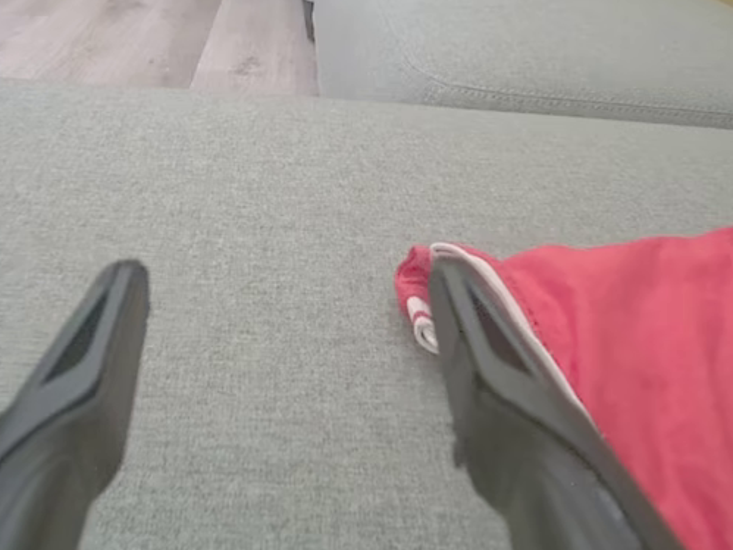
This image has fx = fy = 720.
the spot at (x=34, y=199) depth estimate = 11.7 inches
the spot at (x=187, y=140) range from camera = 14.5 inches
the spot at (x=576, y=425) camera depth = 3.2 inches
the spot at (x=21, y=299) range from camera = 9.5 inches
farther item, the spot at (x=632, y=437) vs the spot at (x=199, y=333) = The spot at (x=199, y=333)
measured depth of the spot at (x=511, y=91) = 25.7 inches
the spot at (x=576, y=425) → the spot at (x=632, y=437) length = 5.5 inches
